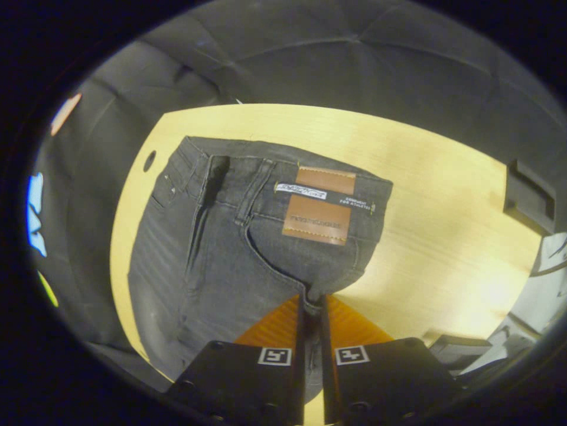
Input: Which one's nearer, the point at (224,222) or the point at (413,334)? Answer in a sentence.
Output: It's the point at (413,334).
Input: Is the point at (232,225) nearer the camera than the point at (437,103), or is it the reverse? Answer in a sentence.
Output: That's the point at (232,225).
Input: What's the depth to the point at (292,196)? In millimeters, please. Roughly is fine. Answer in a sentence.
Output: The camera is 160 millimeters from the point at (292,196).
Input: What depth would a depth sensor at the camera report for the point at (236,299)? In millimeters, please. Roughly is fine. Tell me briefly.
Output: Roughly 162 millimeters.
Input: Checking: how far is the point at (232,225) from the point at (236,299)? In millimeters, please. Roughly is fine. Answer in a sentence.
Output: My estimate is 82 millimeters.
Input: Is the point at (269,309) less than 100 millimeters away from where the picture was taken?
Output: no
